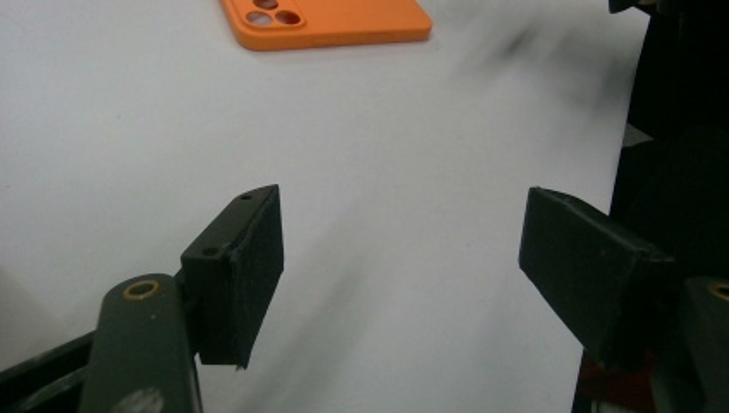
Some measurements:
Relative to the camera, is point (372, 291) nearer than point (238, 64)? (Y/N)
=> Y
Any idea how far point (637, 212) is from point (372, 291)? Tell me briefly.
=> Looks like 182 mm.
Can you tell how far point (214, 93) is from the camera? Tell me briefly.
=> Maybe 213 mm.
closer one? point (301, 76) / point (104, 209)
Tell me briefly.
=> That's point (104, 209).
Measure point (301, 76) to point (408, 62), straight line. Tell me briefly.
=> Estimated: 84 mm.
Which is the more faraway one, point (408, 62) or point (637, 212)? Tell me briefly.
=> Point (408, 62), it's more distant.
